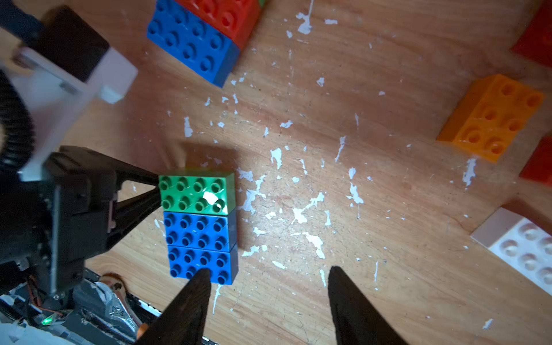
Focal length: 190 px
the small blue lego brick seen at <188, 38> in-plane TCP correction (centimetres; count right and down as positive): [-6, -10]
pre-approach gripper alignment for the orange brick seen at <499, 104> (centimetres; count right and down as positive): [15, -7]
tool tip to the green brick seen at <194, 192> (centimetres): 10
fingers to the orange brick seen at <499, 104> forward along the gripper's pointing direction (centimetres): 7
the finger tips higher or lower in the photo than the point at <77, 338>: higher
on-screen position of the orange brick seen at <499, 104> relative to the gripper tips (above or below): above
